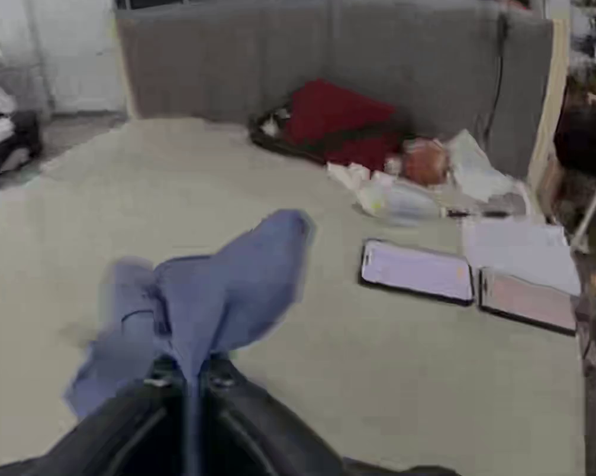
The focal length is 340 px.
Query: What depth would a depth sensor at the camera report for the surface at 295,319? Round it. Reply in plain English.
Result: Close to 38 centimetres.
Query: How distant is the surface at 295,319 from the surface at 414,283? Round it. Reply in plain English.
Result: They're about 16 centimetres apart.
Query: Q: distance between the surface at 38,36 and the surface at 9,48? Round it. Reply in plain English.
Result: Around 59 centimetres.
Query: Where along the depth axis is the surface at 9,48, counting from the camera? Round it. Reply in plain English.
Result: The camera is 204 centimetres from the surface at 9,48.
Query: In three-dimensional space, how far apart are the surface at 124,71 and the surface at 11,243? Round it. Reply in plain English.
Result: Straight line: 69 centimetres.
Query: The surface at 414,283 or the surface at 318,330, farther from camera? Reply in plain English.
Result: The surface at 414,283, it's more distant.
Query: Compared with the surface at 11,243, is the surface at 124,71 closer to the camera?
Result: no
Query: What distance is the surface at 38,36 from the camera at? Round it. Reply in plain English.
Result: Somewhere near 192 centimetres.
